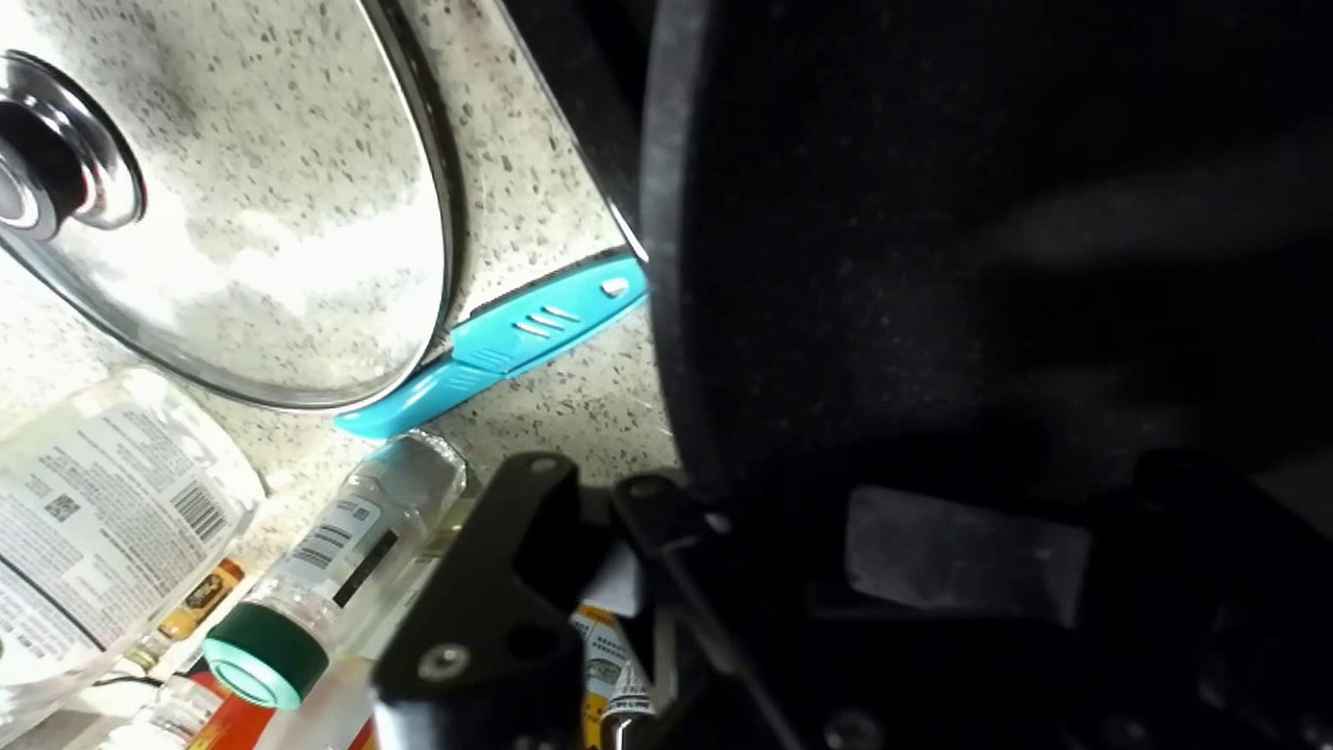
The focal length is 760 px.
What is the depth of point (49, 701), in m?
0.343
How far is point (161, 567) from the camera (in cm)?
36.8
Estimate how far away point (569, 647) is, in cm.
8.9
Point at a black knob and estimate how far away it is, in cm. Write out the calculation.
Pixel: (44, 194)
Edges: (43, 122), (43, 240)
Size in the image = 240 − 122 = 118 px
True size ≈ 3.7 cm
Distance = focal length × true size ÷ size in the image = 760 × 3.7 ÷ 118 = 23.8 cm
